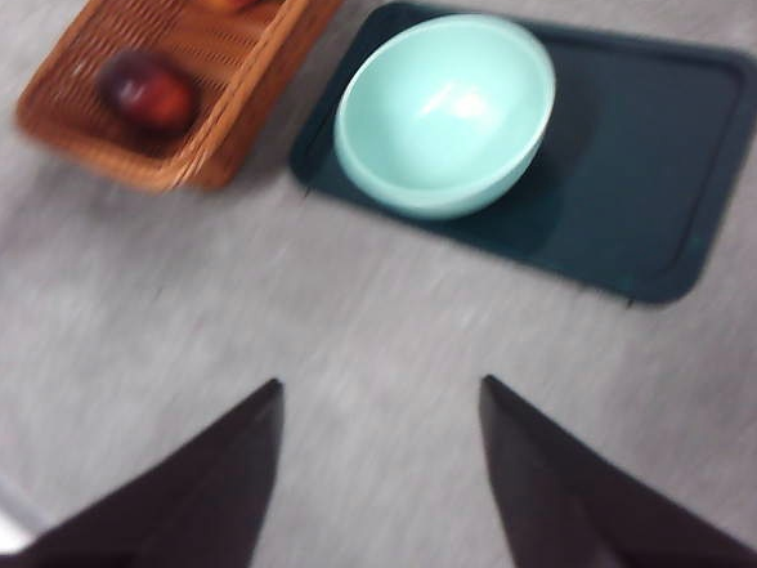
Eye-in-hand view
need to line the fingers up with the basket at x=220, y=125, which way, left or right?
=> left
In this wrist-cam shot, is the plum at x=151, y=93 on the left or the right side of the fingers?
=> left
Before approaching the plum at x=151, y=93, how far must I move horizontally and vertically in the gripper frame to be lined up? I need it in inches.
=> left: 6.2 inches, up: 1.2 inches
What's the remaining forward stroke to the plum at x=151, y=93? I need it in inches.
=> around 12.4 inches
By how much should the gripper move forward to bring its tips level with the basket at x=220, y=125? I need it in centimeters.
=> around 26.8 centimeters
